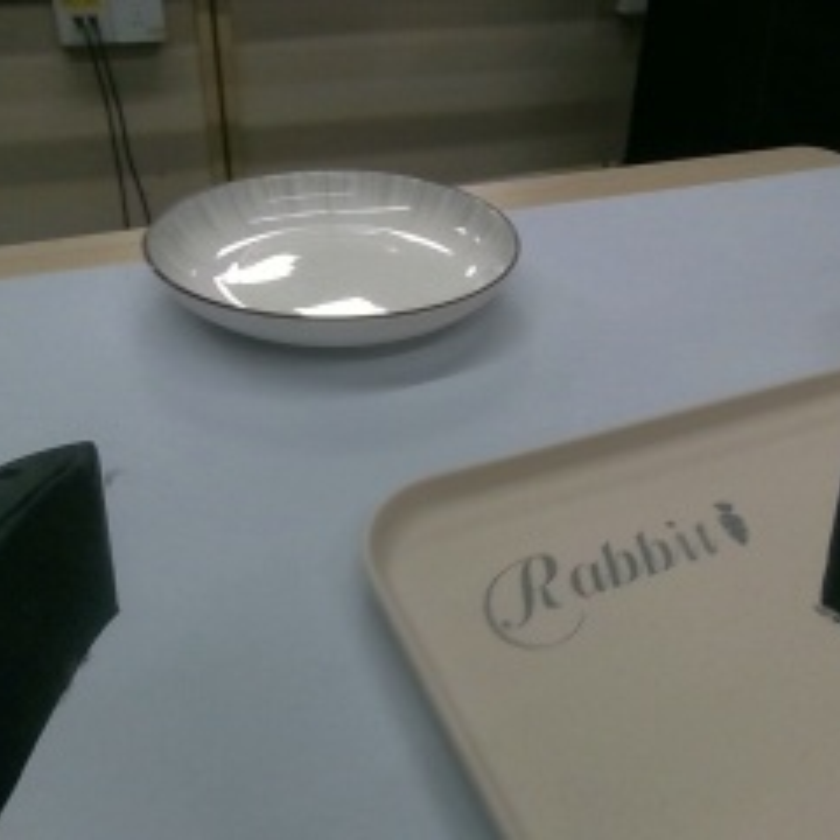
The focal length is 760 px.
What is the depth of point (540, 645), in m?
0.214
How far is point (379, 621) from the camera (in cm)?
22.5
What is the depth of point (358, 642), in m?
0.219
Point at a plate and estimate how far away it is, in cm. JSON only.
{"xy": [334, 253], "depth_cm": 41.2}
